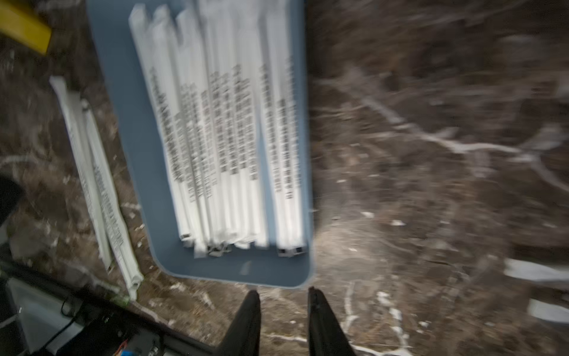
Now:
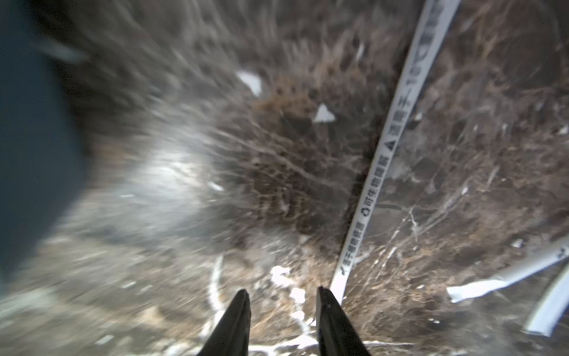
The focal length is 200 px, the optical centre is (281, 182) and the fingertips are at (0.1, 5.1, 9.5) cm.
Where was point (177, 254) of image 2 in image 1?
[333, 279]
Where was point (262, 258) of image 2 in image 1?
[373, 286]
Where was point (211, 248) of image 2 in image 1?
[348, 277]
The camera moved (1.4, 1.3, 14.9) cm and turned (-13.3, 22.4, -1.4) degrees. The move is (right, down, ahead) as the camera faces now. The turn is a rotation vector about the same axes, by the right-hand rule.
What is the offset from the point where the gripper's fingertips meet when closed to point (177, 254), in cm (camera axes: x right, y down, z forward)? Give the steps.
Same point in image 1: (333, 279)
Lens distortion: small
With the camera's turn undone = (333, 279) rotated by (13.3, -22.4, 1.4) degrees = (251, 225)
Parallax in x = 251 − 177 = 74 px
Pixels from centre = 251 − 281 = -30 px
Depth = (focal length × move right − pixels from centre × move ahead) ÷ parallax = (200 × 1.4 − (-30) × 14.9) ÷ 74 = (280 − (-447)) ÷ 74 = 727 ÷ 74 = 9.8 cm
Right of the camera ≈ -5.1 cm
Down from the camera ≈ 3.3 cm
From the fingertips = (right, down, depth) − fingertips = (-5.1, 3.3, 9.8) − (0.1, 5.1, 9.5) = (-5.2, -1.8, 0.3) cm
Between the fingers? no
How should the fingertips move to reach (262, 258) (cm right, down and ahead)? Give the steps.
Same point in image 1: (373, 286)
Lens distortion: small, but non-square pixels can throw off triangulation
Estimated depth ≈ 10.6 cm
Right of the camera ≈ -1.0 cm
Down from the camera ≈ 3.8 cm
From the fingertips = (right, down, depth) − fingertips = (-1.0, 3.8, 10.6) − (0.1, 5.1, 9.5) = (-1.1, -1.3, 1.1) cm
Between the fingers? no
